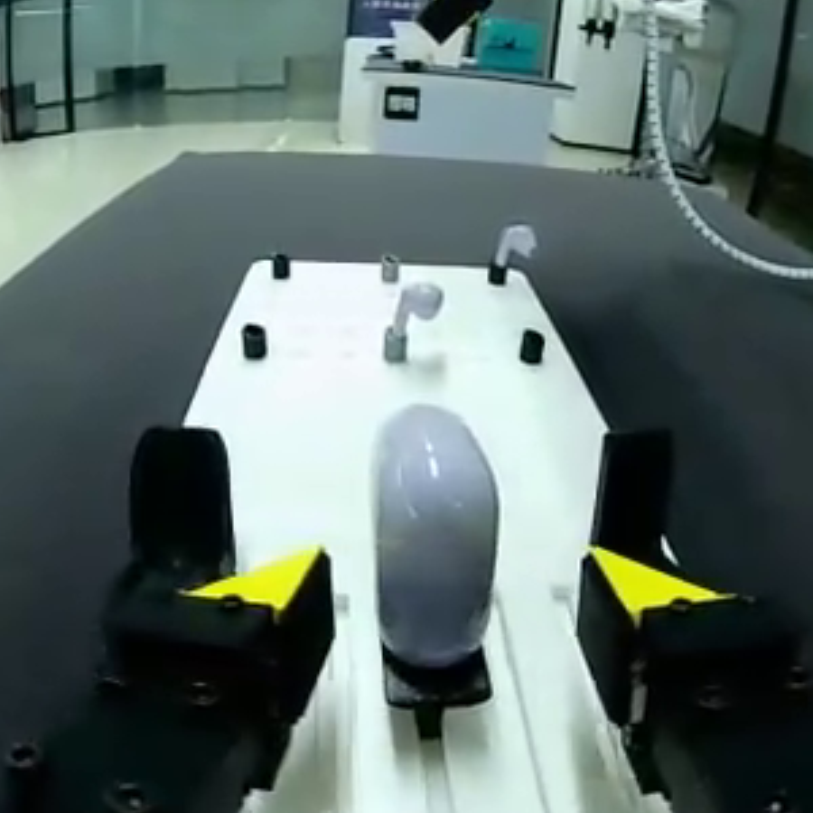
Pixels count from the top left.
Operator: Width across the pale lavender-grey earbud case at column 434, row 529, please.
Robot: 0.8 inches
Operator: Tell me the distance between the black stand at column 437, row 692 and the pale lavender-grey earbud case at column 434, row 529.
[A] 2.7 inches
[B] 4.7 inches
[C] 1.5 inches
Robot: C
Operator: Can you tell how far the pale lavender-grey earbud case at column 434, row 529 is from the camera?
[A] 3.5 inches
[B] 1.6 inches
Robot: A
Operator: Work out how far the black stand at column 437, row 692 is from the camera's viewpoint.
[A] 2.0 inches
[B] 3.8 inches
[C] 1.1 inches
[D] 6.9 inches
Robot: B
